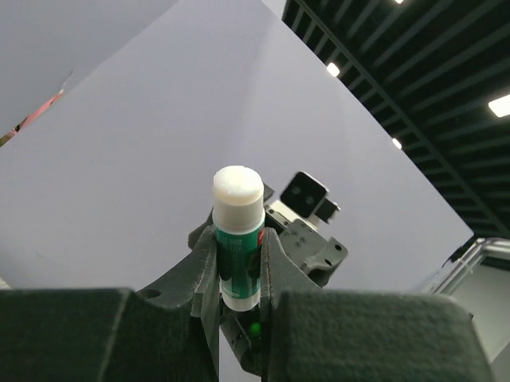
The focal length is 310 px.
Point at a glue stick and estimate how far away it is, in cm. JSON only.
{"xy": [237, 186], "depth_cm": 10.3}
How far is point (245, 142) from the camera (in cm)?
80.6
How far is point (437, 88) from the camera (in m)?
2.309
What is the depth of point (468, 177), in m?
2.670
